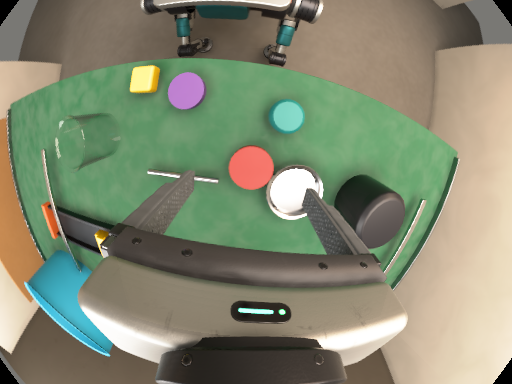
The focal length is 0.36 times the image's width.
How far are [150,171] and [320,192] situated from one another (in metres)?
0.298

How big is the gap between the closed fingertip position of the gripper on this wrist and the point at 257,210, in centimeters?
13.3

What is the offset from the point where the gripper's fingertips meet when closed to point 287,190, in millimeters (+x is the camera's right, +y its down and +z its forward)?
(62, 1, 111)

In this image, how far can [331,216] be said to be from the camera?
14.7 centimetres

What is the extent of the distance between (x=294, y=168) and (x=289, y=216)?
8.7 centimetres

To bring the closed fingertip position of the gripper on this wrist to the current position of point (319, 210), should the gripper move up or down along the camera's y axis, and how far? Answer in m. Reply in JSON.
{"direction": "down", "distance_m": 0.021}

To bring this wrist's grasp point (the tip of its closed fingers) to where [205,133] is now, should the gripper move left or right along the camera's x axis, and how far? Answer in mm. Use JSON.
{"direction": "left", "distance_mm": 75}

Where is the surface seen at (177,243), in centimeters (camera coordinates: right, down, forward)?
(-3.4, 2.2, 7.2)

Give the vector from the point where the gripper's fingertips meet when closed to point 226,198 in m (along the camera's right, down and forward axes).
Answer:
(-0.046, 0.015, 0.117)

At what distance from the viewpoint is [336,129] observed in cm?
28.1

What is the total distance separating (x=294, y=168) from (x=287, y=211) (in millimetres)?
84

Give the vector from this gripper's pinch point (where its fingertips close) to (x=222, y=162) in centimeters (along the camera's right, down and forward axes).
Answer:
(-4.9, -4.5, 9.1)

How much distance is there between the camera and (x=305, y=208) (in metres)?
0.202

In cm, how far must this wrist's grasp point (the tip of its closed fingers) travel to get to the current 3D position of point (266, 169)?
8.9

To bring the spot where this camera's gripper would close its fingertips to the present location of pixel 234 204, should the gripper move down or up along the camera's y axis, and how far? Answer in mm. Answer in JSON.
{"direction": "down", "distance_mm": 26}

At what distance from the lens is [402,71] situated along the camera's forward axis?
785 mm

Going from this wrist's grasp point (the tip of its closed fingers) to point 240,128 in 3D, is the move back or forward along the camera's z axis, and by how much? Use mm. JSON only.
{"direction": "forward", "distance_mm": 71}

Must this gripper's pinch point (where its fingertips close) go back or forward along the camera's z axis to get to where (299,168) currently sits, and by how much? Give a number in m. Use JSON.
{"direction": "forward", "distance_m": 0.082}

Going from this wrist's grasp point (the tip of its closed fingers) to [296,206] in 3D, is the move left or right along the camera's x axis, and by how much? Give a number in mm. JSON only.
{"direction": "right", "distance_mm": 81}

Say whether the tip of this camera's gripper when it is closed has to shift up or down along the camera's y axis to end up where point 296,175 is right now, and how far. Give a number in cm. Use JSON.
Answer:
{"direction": "up", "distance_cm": 2.4}
